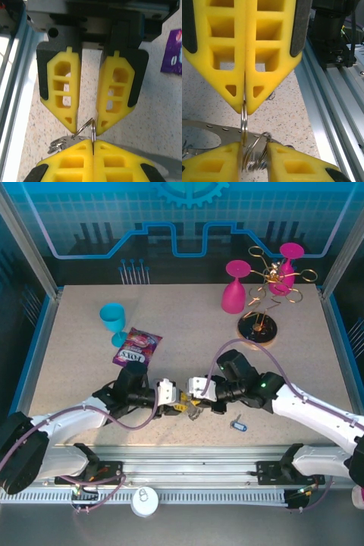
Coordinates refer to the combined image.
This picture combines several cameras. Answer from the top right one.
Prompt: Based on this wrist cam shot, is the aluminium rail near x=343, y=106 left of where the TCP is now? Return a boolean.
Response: false

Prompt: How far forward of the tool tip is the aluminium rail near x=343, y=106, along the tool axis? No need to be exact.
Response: 15 centimetres ahead.

